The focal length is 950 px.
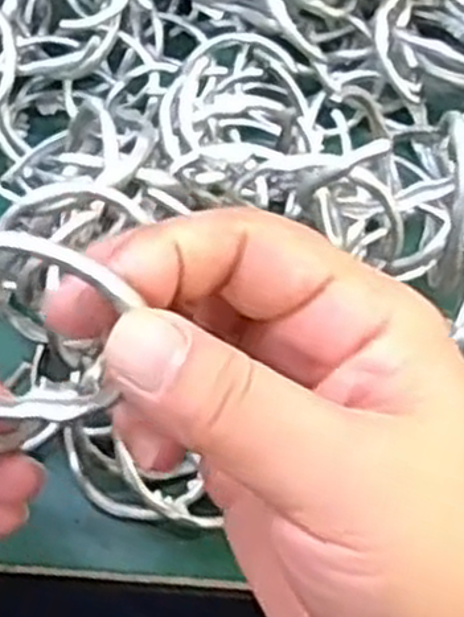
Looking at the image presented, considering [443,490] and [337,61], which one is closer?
[443,490]

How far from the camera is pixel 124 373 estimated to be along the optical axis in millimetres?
188

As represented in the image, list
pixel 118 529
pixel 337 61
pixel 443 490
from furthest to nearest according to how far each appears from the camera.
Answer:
pixel 337 61 > pixel 118 529 > pixel 443 490

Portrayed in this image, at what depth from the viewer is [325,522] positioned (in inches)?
7.11

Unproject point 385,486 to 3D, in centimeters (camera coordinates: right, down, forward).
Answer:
(2.7, 3.1, 17.6)

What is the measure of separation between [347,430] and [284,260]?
0.126ft

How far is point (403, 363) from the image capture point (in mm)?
197

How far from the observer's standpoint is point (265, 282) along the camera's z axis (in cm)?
20.0

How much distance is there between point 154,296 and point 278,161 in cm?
12.2

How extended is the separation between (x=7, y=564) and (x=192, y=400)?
0.17 metres

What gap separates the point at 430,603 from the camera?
18.2 cm

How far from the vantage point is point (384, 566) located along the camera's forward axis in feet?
0.58

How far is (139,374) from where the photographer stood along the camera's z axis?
18.7 centimetres

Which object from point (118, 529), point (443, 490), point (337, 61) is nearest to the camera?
point (443, 490)

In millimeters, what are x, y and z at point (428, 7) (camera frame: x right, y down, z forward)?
(88, -135, 421)

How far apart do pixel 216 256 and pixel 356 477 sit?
0.05m

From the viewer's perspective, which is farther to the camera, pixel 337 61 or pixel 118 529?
pixel 337 61

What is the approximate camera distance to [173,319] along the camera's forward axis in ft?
0.63

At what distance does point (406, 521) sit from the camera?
0.578ft

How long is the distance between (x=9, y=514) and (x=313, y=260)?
0.11 meters

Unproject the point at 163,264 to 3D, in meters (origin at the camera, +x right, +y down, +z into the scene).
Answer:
(-0.014, -0.009, 0.196)

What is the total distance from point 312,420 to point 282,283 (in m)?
0.03
